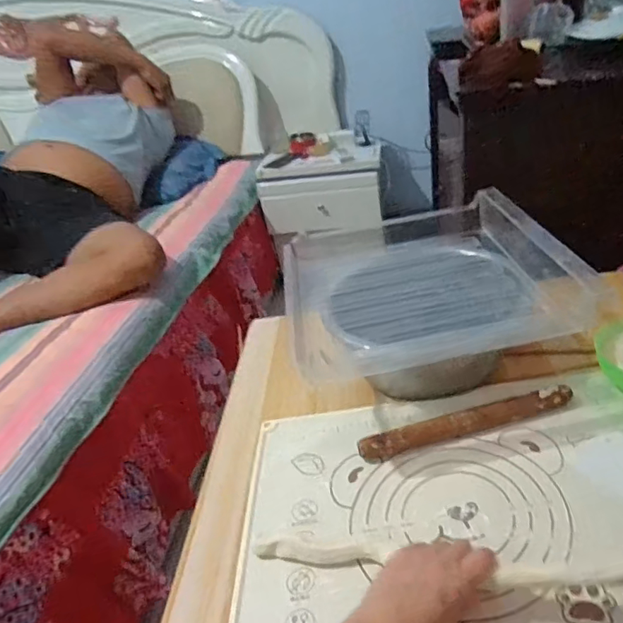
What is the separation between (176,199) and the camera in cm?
184.1

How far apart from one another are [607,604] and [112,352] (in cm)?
95.7

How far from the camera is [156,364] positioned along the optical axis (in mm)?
1228

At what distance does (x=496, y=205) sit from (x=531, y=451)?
0.382 metres

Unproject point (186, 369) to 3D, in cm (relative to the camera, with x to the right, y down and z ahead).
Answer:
(-30.9, 15.8, 134.1)

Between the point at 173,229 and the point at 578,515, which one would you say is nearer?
the point at 578,515

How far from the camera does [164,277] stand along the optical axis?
1338 millimetres

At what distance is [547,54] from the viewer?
1206 millimetres

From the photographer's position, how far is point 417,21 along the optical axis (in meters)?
1.999

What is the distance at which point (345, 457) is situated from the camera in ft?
2.056

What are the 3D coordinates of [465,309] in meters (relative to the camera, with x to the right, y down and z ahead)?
(0.215, -0.001, 0.680)

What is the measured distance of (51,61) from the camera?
6.022ft

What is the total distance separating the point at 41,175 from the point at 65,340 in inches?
24.98

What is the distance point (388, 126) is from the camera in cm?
216.5

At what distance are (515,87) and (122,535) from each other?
1124mm

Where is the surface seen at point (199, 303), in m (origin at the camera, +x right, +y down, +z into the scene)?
(-0.292, -0.011, 1.450)

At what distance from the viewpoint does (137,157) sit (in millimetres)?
1796

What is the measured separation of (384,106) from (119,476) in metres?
1.747

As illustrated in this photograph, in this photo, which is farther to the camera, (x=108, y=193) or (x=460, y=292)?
(x=108, y=193)

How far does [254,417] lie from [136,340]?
0.528 m

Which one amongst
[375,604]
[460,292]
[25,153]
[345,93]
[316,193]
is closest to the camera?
[375,604]

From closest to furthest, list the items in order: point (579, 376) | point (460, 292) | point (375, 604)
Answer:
point (375, 604) < point (579, 376) < point (460, 292)

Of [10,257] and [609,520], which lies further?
[10,257]
